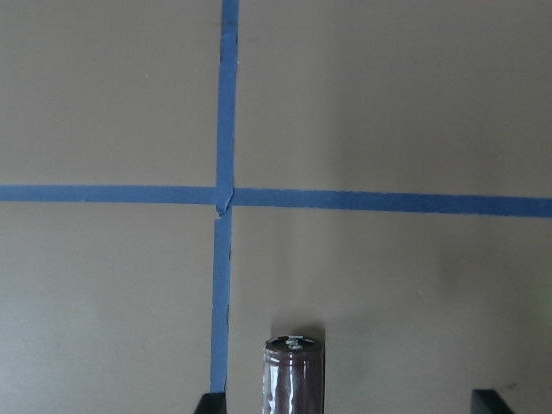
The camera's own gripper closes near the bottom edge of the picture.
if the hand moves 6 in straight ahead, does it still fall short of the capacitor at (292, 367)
no
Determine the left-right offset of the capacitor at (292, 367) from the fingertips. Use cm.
Roughly 2.1 cm to the left.
